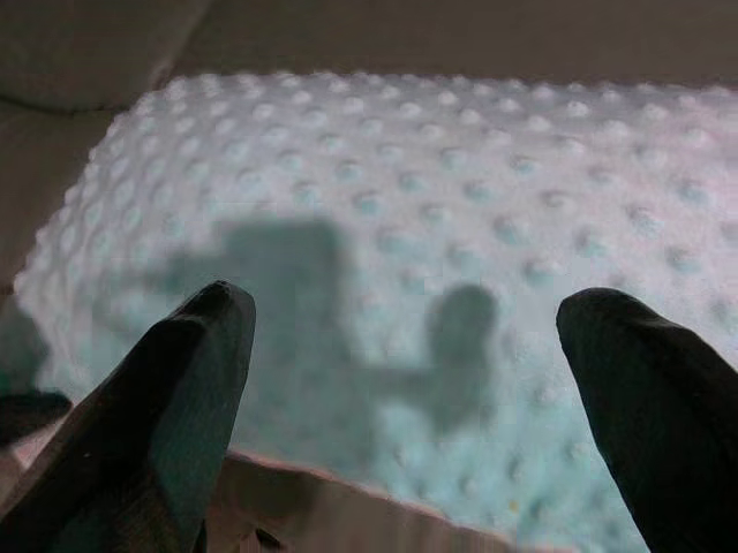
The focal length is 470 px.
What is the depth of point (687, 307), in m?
0.146
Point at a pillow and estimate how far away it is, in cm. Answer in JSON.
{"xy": [460, 232], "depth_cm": 16.2}
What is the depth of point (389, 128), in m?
0.192
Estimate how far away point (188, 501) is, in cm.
7.0
